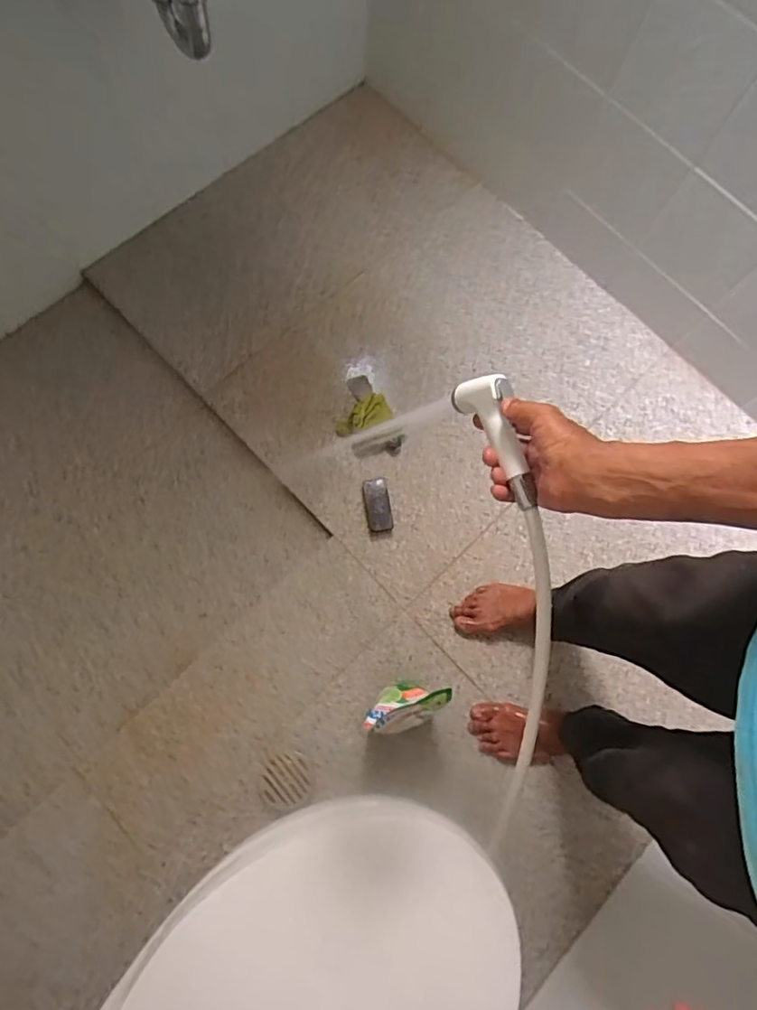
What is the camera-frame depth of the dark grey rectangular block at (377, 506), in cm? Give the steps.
Edge pixels: (372, 479), (382, 534)
Actual size across the view ≈ 11.3 cm
Size in the image = √((382 − 372)² + (534 − 479)²) = 56 px
Focal length ≈ 560 px
Distance = focal length × actual size / size in the image = 560 × 11.3 / 56 = 113.0 cm
